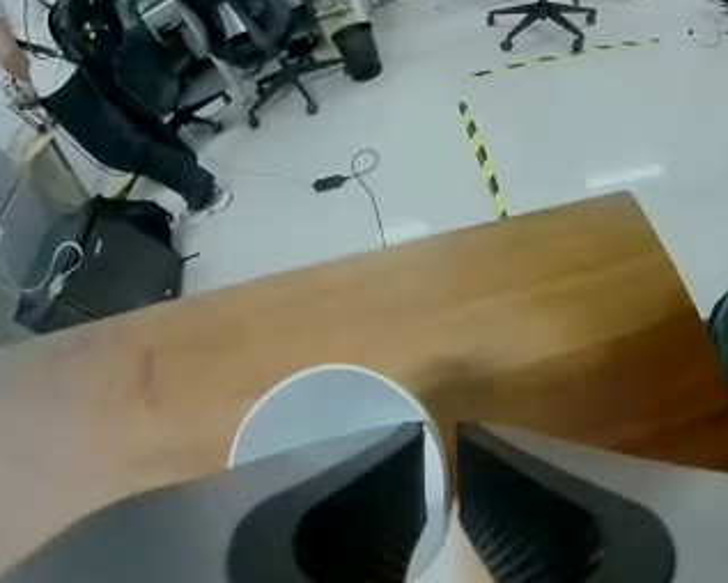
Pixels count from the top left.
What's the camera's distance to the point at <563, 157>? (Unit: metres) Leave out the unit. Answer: 1.110
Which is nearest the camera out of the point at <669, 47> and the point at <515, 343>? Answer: point at <515, 343>
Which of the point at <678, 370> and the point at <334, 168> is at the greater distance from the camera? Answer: point at <334, 168>
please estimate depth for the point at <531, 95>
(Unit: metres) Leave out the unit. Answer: 1.284
